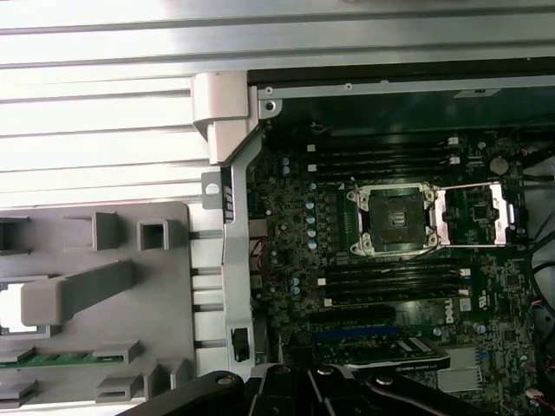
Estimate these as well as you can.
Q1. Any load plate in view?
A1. Yes

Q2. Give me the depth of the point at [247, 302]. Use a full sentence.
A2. The point at [247, 302] appears at a camera distance of 208 millimetres.

